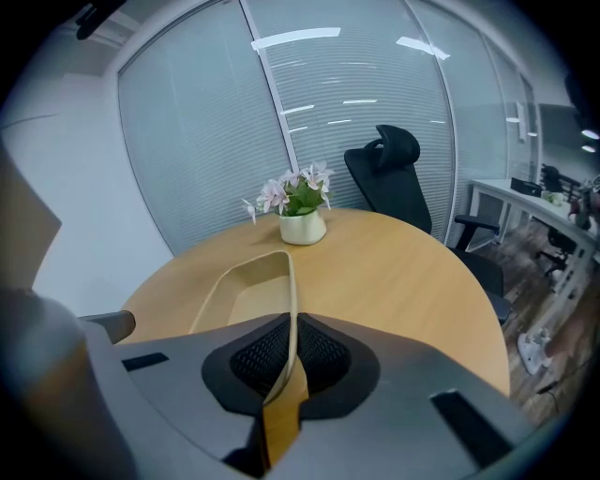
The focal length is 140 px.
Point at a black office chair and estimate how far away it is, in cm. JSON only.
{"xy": [394, 173], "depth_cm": 50.2}
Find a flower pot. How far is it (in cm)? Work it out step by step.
Position in the image: (302, 225)
Opposite edges: (280, 233), (325, 225)
Size in the image = sqrt((325 - 280)^2 + (233 - 225)^2) = 46 px
Actual size: about 11.8 cm
Distance = focal length * actual size / size in the image = 140 * 11.8 / 46 = 35.9 cm
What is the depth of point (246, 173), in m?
0.66
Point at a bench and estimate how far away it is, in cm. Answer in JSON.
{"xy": [403, 272], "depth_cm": 19.8}
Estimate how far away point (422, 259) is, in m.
0.21
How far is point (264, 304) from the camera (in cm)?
15.9
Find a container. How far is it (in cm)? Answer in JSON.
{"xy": [246, 298], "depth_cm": 17.3}
